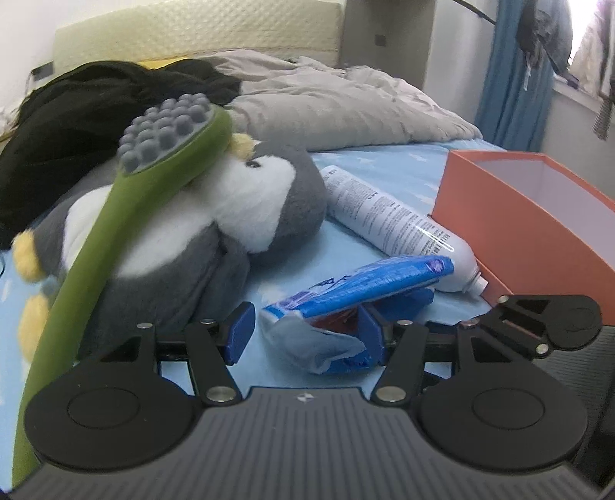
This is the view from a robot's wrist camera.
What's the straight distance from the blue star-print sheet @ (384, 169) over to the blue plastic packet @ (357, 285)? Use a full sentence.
The distance from the blue star-print sheet @ (384, 169) to the blue plastic packet @ (357, 285) is 0.361 m.
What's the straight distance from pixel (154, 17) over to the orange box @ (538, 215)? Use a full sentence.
The distance from pixel (154, 17) to the orange box @ (538, 215) is 1.855 m.
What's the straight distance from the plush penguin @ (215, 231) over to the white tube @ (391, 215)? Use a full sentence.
The distance from the plush penguin @ (215, 231) to the white tube @ (391, 215) is 0.180 m.
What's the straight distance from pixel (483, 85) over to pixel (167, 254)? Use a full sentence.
The distance from pixel (483, 85) to pixel (167, 254) is 2.570 m.
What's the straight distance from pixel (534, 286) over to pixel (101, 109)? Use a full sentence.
The distance from pixel (534, 286) to pixel (101, 109) is 0.560 m.
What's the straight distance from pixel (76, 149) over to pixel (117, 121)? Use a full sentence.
The distance from pixel (76, 149) to pixel (117, 121) is 0.073 m.
